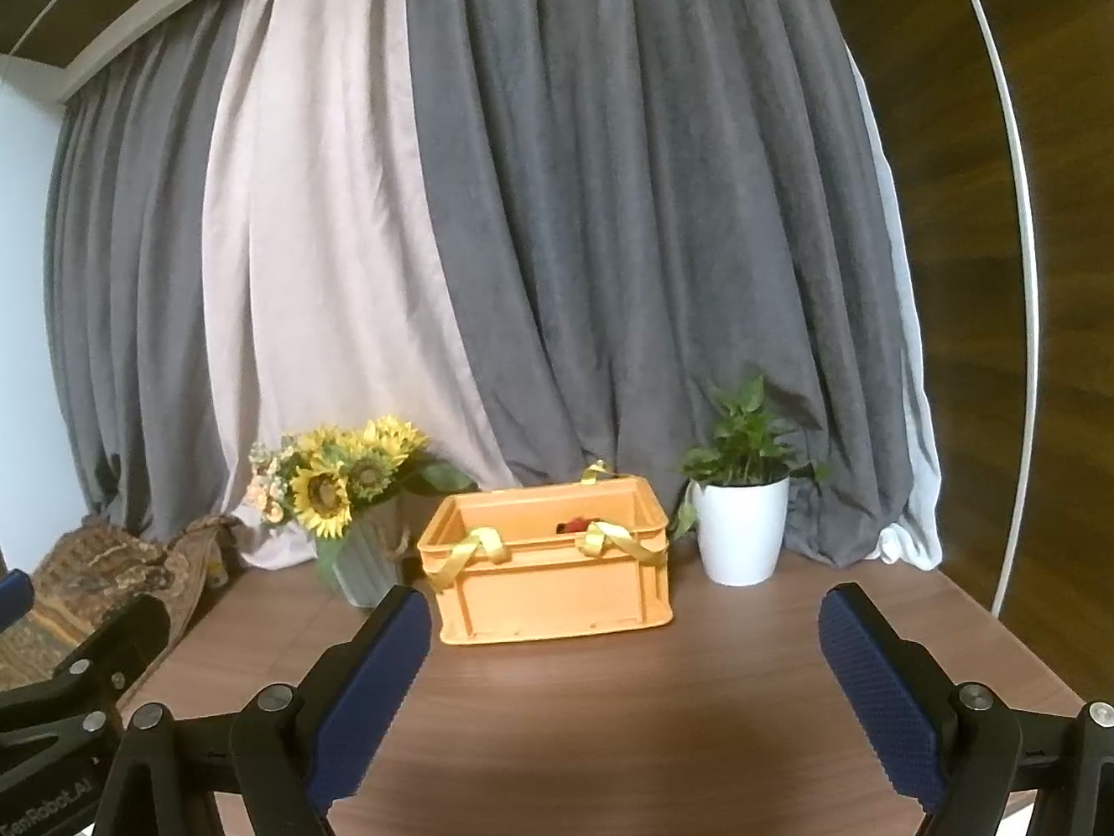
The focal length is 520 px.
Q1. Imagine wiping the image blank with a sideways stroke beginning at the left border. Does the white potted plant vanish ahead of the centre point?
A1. No

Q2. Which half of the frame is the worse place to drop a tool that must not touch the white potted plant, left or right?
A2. Right

